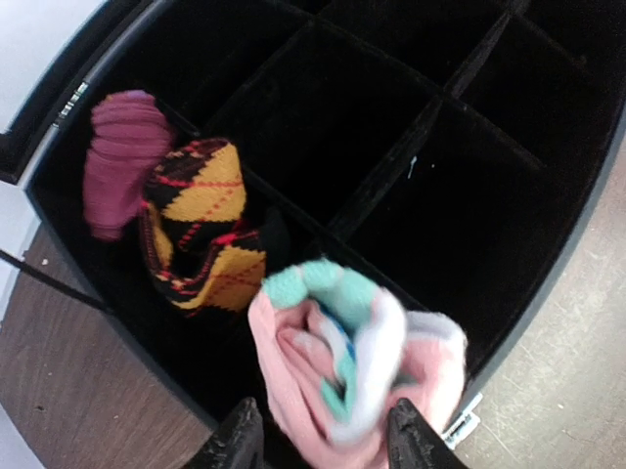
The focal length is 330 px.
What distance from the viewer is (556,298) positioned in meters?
0.170

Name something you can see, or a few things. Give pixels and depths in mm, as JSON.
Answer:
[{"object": "maroon roll", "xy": [123, 161], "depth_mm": 147}]

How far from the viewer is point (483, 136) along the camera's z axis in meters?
0.137

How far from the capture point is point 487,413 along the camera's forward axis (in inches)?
6.64

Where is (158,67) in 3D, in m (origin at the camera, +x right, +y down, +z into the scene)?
(-0.096, -0.104, 0.160)

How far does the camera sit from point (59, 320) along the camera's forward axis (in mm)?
213

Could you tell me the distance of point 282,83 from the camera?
160mm

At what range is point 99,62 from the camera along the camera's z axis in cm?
13.9

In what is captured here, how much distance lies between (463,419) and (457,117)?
13.0cm

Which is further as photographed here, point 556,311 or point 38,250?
point 38,250

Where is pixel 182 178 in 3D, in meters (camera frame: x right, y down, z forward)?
(-0.054, -0.026, 0.118)

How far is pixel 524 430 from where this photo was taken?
0.163 meters

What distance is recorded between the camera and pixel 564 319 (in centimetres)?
16.8

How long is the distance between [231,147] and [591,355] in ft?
0.816

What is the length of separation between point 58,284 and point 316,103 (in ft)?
0.535

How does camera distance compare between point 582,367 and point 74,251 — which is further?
point 582,367

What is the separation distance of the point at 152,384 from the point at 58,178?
0.150m
